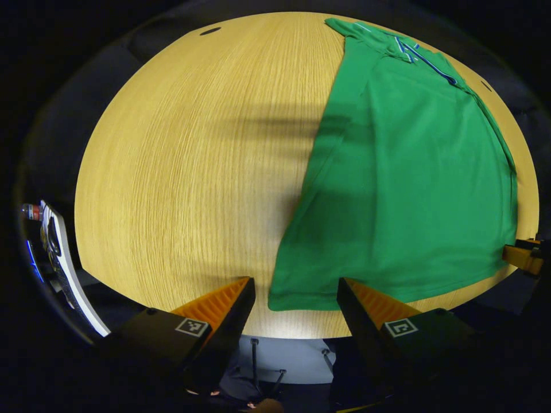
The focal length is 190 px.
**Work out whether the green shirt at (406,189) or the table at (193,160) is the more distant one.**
the table

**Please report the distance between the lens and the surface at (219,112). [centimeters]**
16.2 cm

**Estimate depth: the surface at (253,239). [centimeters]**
15.2 cm

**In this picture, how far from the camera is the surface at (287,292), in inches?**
5.8 in

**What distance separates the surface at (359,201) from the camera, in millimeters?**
141 mm

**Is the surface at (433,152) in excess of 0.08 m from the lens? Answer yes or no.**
yes

